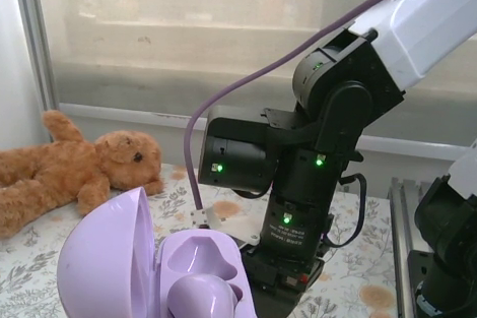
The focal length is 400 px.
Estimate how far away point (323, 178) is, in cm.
32.2
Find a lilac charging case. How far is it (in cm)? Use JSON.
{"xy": [115, 283], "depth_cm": 6.9}
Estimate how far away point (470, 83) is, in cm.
66.7
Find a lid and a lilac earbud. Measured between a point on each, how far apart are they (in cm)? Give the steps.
Lid: at (106, 265), depth: about 7.1 cm
Lilac earbud: at (202, 302), depth: about 7.4 cm
Gap across the image: about 1.9 cm
Depth gap = 7.4 - 7.1 = 0.3 cm
Straight-line distance = sqrt(gap across the image^2 + depth gap^2) = sqrt(1.9^2 + 0.3^2) = 1.9 cm
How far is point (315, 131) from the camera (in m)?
0.306
